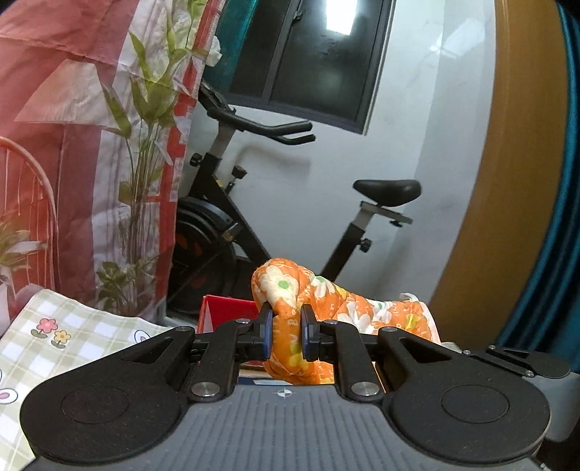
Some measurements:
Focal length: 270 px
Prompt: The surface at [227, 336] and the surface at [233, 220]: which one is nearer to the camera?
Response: surface at [227, 336]

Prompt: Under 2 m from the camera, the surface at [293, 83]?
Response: Yes

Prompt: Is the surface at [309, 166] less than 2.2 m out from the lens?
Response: Yes

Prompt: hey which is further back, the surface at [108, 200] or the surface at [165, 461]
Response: surface at [108, 200]

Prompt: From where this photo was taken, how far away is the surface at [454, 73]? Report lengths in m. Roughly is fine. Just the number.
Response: 0.78

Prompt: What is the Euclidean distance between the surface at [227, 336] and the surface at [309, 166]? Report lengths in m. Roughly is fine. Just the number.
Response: 1.16

